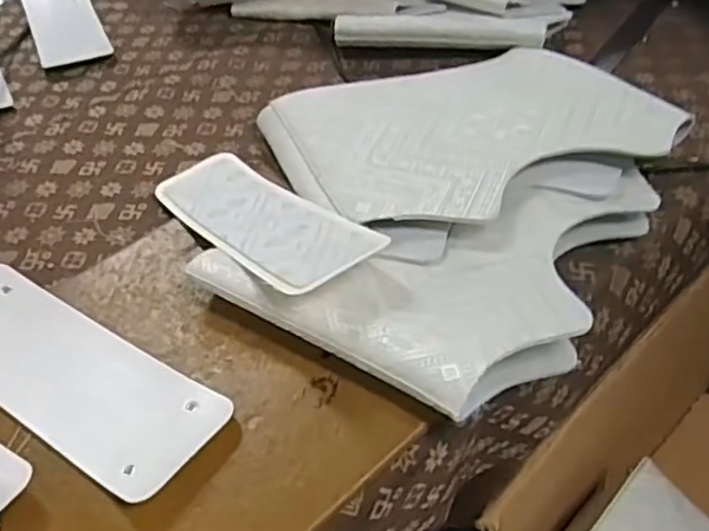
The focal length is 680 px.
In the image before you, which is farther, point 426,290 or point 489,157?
point 489,157

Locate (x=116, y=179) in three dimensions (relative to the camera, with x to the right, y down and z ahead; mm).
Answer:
(-233, -85, 666)

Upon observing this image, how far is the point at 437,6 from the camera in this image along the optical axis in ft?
2.81

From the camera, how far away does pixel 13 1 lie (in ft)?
3.22

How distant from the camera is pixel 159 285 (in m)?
0.55

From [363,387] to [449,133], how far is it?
0.848ft

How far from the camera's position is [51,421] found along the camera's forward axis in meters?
0.46

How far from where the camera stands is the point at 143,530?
1.315 feet

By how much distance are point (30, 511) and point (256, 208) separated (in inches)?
10.94

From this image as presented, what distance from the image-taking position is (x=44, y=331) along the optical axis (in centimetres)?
52.0

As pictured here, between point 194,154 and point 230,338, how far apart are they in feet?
0.86

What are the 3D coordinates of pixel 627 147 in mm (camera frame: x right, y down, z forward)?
(222, -96, 550)

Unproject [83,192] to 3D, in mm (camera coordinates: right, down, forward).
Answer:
(-263, -71, 660)

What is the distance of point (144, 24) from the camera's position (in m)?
0.91

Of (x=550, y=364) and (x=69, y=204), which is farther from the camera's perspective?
(x=69, y=204)

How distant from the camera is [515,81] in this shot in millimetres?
678

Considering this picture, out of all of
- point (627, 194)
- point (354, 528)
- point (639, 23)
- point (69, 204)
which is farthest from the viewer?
point (639, 23)

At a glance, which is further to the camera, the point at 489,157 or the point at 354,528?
the point at 489,157

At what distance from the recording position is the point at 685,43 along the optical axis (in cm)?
75.6

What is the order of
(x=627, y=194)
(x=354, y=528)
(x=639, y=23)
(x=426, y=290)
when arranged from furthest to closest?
(x=639, y=23) → (x=627, y=194) → (x=426, y=290) → (x=354, y=528)

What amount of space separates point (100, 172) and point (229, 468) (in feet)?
1.25

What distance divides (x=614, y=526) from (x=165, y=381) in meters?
0.60

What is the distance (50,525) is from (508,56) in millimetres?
615
